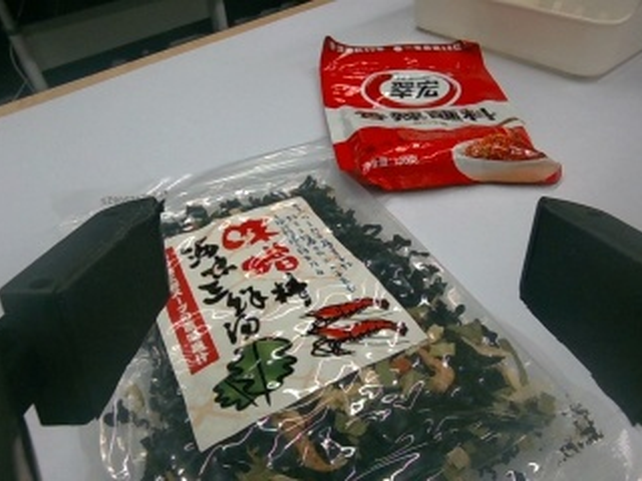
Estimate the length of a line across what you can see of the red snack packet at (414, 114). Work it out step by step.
Physical size ≈ 15.6 cm
Endpoints: (326, 114), (516, 114)
Apparent size = 516 - 326 = 190 px
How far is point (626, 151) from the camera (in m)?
0.314
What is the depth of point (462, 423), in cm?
16.1
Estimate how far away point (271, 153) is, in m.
0.324
